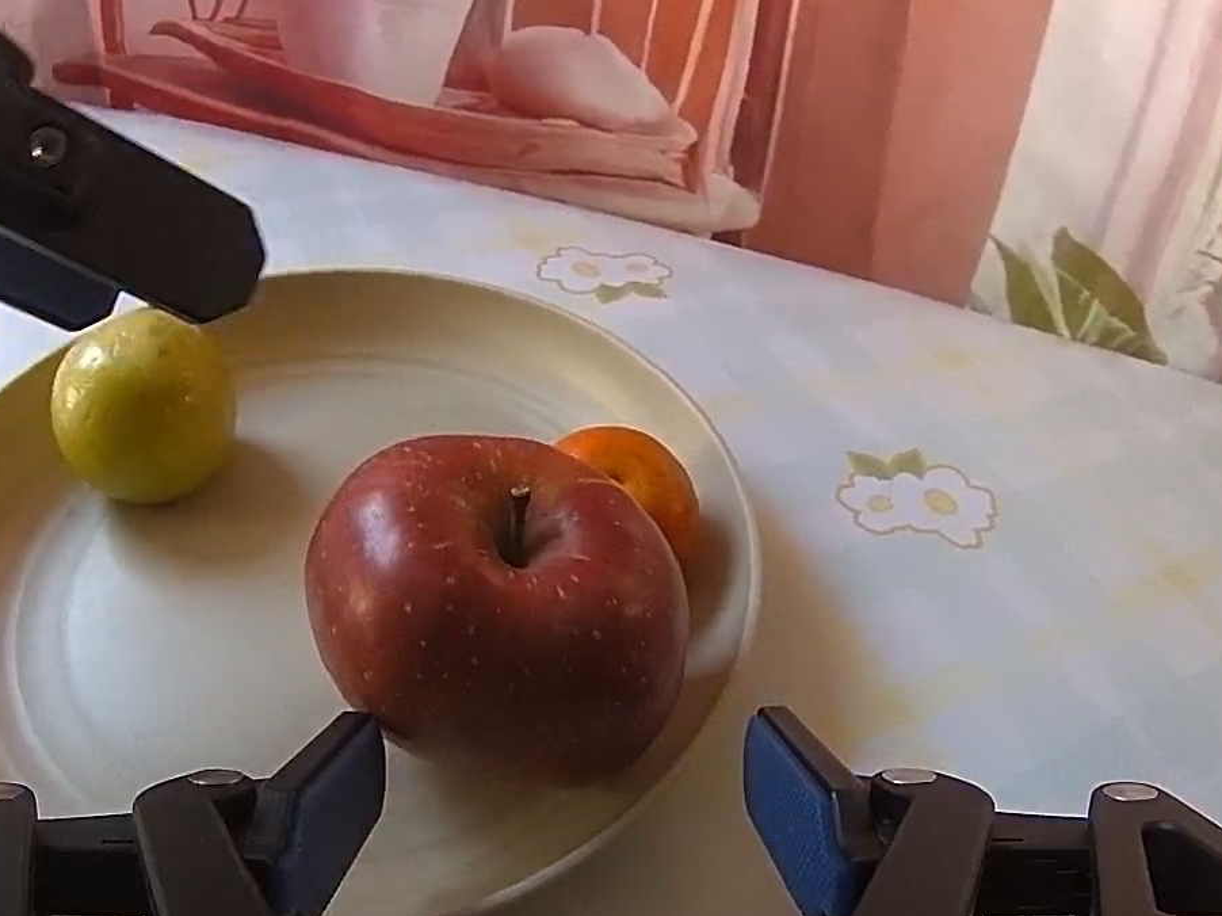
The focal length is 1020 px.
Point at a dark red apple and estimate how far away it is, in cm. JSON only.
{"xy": [495, 599], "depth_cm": 15.6}
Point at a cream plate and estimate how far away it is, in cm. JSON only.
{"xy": [67, 642], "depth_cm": 20.9}
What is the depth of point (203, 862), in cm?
7.8
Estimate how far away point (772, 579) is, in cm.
24.3
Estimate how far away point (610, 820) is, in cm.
16.3
